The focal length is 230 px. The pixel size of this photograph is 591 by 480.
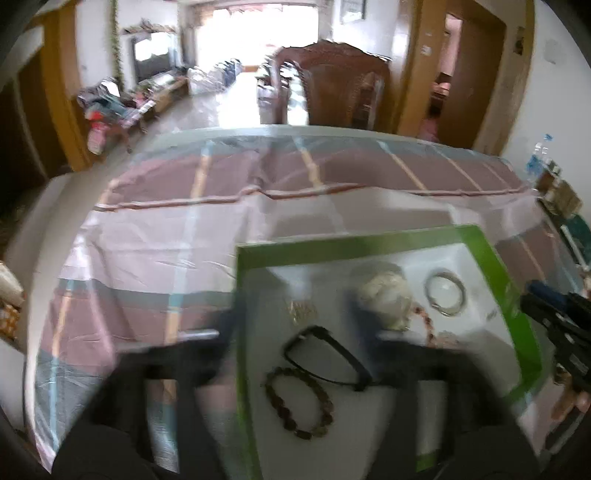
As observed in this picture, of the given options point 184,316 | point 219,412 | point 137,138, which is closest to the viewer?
point 219,412

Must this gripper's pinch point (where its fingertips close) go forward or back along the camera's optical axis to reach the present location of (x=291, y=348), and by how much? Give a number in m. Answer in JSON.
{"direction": "forward", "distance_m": 0.051}

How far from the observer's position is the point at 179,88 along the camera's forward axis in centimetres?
320.4

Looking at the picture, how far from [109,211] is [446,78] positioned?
549.4cm

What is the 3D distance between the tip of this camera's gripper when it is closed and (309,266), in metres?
0.076

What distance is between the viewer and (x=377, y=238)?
19.8 cm

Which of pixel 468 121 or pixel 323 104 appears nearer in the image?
pixel 323 104

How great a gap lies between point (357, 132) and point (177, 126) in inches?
111.62

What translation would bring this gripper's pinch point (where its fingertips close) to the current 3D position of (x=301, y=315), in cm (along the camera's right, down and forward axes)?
(0.6, 4.3, 7.8)

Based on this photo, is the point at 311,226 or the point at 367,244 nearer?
the point at 367,244

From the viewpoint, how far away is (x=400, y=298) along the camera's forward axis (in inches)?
8.07

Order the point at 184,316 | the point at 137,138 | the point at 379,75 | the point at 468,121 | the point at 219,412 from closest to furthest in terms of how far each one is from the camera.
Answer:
the point at 219,412 → the point at 184,316 → the point at 379,75 → the point at 468,121 → the point at 137,138

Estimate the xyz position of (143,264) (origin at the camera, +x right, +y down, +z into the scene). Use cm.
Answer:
(-19.3, 3.8, 23.9)

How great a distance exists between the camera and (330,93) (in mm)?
714

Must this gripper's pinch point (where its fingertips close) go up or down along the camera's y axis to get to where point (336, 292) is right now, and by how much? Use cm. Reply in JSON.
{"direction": "down", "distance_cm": 2.4}

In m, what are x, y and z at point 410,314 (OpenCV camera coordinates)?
(0.124, 0.086, 0.212)

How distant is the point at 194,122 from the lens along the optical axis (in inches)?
99.04

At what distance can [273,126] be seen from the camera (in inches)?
19.88

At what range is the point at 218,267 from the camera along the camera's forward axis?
0.802ft

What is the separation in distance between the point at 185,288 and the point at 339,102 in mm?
799

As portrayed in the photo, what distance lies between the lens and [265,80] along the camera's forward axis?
2698mm

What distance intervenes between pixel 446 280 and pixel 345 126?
2.389 ft

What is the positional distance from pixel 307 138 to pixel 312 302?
1.229 ft

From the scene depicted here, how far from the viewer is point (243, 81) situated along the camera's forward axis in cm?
410.4

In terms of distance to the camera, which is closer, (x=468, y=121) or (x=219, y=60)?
(x=468, y=121)

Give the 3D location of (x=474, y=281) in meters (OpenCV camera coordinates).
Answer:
(0.224, 0.059, 0.216)

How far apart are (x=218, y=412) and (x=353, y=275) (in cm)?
18.5
